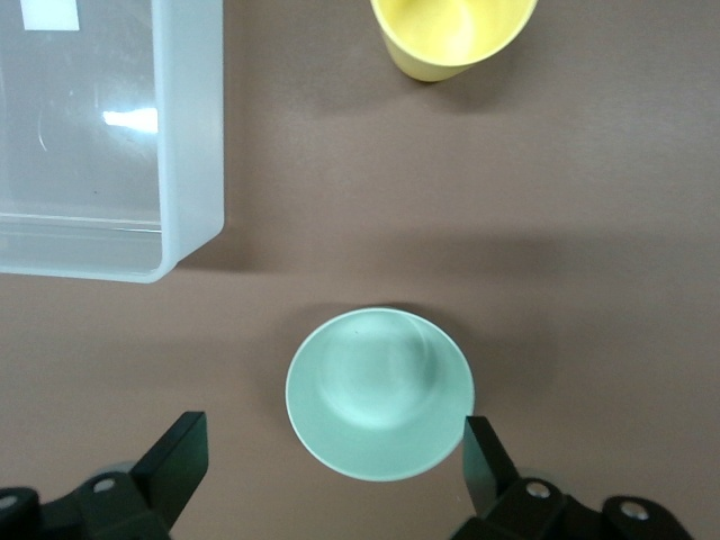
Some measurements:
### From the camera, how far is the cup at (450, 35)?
27.0 cm.

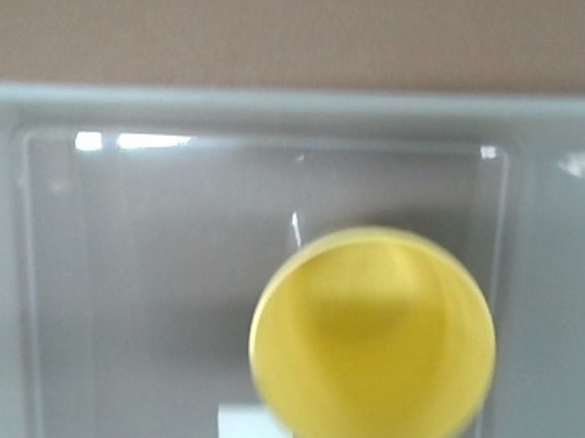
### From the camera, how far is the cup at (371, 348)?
27.2 cm.

